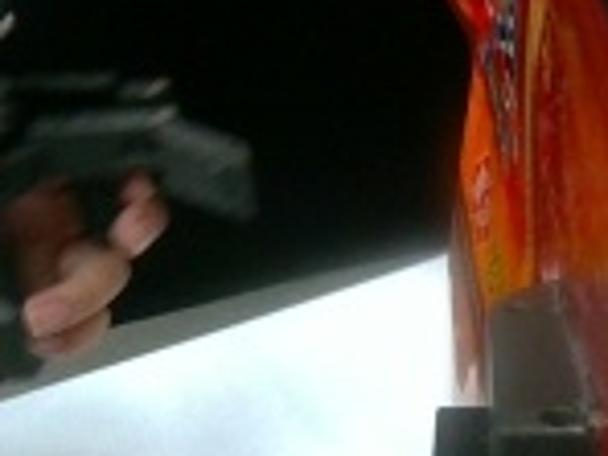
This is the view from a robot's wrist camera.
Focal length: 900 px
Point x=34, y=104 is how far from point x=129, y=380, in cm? 36
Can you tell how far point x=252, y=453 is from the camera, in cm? 57
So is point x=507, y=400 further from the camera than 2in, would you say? Yep.
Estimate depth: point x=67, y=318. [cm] 34
